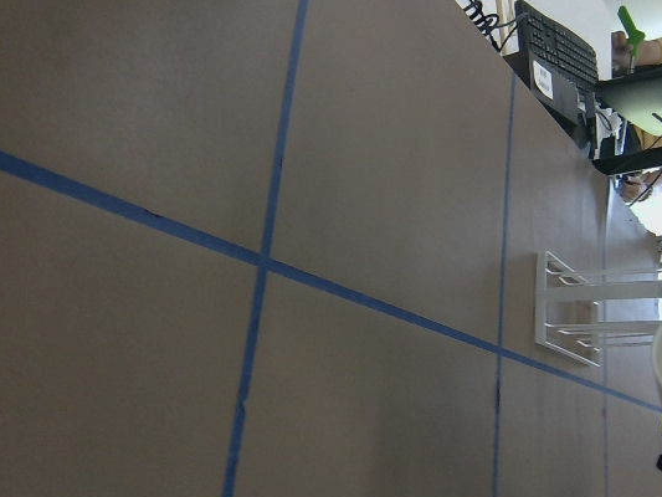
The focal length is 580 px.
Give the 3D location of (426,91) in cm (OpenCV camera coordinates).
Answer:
(10.5, -17.3, 63.7)

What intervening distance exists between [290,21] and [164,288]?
0.825 ft

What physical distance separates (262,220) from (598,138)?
1104 millimetres

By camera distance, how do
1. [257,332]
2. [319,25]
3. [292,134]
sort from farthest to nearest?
[319,25]
[292,134]
[257,332]

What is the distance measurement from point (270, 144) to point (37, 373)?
0.23 meters

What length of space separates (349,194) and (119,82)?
224 mm

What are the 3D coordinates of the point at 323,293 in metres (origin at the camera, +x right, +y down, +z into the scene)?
(-0.006, 0.038, 0.483)

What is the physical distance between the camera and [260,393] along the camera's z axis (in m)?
0.42

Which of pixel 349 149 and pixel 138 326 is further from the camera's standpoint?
pixel 349 149

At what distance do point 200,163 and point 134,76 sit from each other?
0.07 metres

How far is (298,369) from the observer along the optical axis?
45.2 centimetres

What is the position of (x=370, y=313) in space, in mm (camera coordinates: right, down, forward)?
(36, 60, 528)

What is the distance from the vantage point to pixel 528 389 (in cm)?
76.6

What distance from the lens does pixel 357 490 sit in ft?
1.61

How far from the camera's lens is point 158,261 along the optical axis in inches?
14.54

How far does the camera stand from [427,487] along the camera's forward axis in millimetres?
569

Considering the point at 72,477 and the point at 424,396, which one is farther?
the point at 424,396

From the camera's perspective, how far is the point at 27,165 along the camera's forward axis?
1.033 feet

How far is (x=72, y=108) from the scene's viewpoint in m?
0.34

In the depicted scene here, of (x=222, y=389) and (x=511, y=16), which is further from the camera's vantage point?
(x=511, y=16)

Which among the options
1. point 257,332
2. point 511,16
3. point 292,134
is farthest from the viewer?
point 511,16

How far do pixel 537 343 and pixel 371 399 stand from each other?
1.241ft

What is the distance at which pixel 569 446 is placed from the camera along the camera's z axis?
849mm
